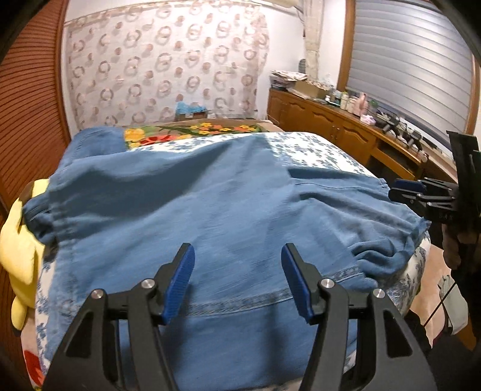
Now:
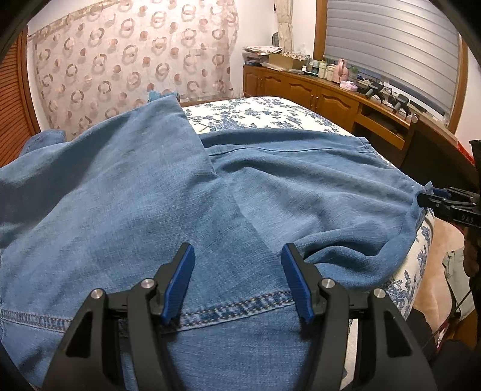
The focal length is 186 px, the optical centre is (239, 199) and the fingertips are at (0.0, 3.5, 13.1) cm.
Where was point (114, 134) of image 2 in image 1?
[220, 155]
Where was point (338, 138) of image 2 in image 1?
[365, 178]
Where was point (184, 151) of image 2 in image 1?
[281, 181]
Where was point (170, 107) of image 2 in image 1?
[263, 143]
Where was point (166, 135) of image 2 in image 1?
[264, 165]
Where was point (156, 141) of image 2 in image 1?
[257, 169]
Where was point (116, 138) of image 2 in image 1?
[223, 159]
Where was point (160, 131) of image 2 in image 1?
[259, 161]
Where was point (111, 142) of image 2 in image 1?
[219, 161]
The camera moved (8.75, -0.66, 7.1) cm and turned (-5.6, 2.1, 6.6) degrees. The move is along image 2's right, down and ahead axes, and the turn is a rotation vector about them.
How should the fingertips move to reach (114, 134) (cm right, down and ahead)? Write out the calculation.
In image 1: (220, 155)
Lens distortion: too large to triangulate
Estimated depth: about 14.7 cm
Right of the camera: about -12.6 cm
Down from the camera: about -6.6 cm
From the fingertips = (right, down, depth) - fingertips = (-12.6, -6.6, 14.7) - (0.0, 3.5, 13.1) = (-12.6, -10.1, 1.6) cm
Is that point where the fingertips would close? no
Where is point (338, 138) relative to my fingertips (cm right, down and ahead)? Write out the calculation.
In image 1: (365, 178)
Lens distortion: too large to triangulate
Estimated depth: about 26.9 cm
Right of the camera: about 16.7 cm
Down from the camera: about -10.4 cm
From the fingertips = (right, down, depth) - fingertips = (16.7, -10.4, 26.9) - (0.0, 3.5, 13.1) = (16.7, -13.9, 13.8) cm
Is that point where the fingertips would close? no
